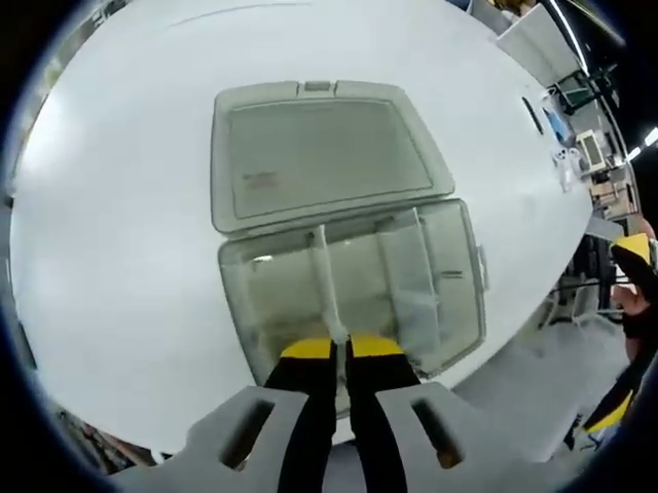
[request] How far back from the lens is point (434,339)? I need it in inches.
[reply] Depth: 5 in.
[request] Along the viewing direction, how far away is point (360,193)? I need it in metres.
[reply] Close to 0.14 m.
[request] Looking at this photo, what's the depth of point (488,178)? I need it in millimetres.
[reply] Approximately 219 mm.
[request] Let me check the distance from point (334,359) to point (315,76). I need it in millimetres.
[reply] Just about 231 mm.
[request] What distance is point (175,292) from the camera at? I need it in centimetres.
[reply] Maybe 12 cm.
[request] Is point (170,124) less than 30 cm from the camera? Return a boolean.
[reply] True
